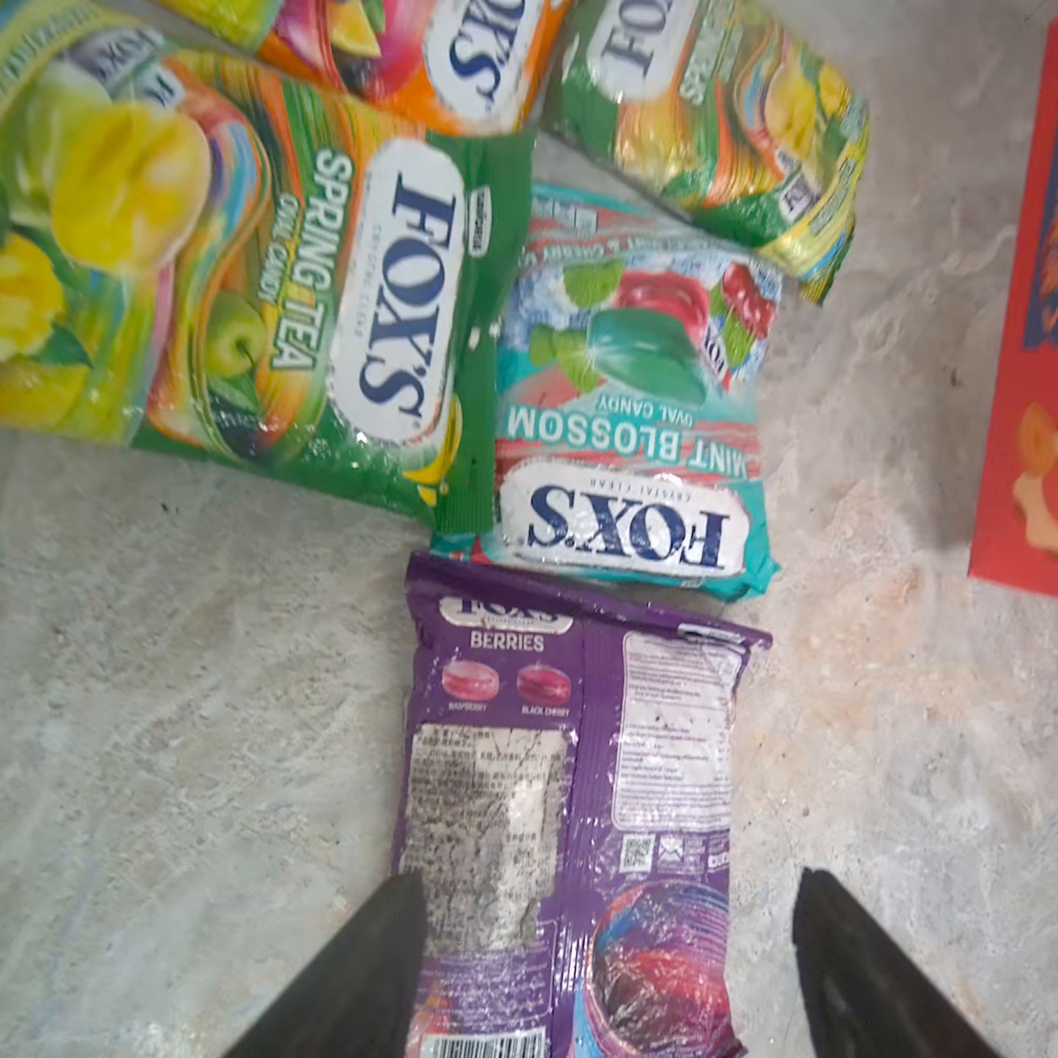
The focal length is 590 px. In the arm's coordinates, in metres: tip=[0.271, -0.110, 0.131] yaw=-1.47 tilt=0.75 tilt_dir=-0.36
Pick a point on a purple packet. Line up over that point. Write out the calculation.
Purple packet: at (561, 831)
Going straight down, the gripper lands at: (502, 792)
Error right in the picture ≈ 0.018 m
Error up in the picture ≈ -0.012 m
Picture right, in the arm's axes = (cos(yaw), sin(yaw)) = (cos(-1.47), sin(-1.47)) = (0.101, -0.995)
Picture up, in the arm's axes = (-sin(yaw), cos(yaw)) = (0.995, 0.101)
Move = error right × picture right + error up × picture up = 0.018 × (0.101, -0.995) + (-0.012) × (0.995, 0.101) = (-0.010, -0.019) m
New position = tip + move = (0.271, -0.110) + (-0.010, -0.019) = (0.261, -0.129) m
Distance to move = √((-0.010)² + (-0.019)²) = 0.021 m
Lined up before moving (within 0.02 m)? 0.021 ≥ 0.02, so no
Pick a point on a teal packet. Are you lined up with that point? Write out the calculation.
Teal packet: at (637, 324)
Going straight down, the gripper lands at: (502, 792)
Error right in the picture ≈ 0.040 m
Error up in the picture ≈ 0.146 m
Picture right, in the arm's axes = (cos(yaw), sin(yaw)) = (cos(-1.47), sin(-1.47)) = (0.101, -0.995)
Picture up, in the arm's axes = (-sin(yaw), cos(yaw)) = (0.995, 0.101)
Move = error right × picture right + error up × picture up = 0.040 × (0.101, -0.995) + 0.146 × (0.995, 0.101) = (0.149, -0.025) m
New position = tip + move = (0.271, -0.110) + (0.149, -0.025) = (0.420, -0.135) m
Distance to move = √(0.149² + (-0.025)²) = 0.151 m
Lined up (within 0.02 m)? 0.151 ≥ 0.02, so no
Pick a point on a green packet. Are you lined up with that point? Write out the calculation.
Green packet: at (190, 258)
Going straight down, the gripper lands at: (502, 792)
Error right in the picture ≈ -0.093 m
Error up in the picture ≈ 0.140 m
Picture right, in the arm's axes = (cos(yaw), sin(yaw)) = (cos(-1.47), sin(-1.47)) = (0.101, -0.995)
Picture up, in the arm's axes = (-sin(yaw), cos(yaw)) = (0.995, 0.101)
Move = error right × picture right + error up × picture up = -0.093 × (0.101, -0.995) + 0.140 × (0.995, 0.101) = (0.130, 0.107) m
New position = tip + move = (0.271, -0.110) + (0.130, 0.107) = (0.401, -0.003) m
Distance to move = √(0.130² + 0.107²) = 0.168 m
Lined up (within 0.02 m)? 0.168 ≥ 0.02, so no
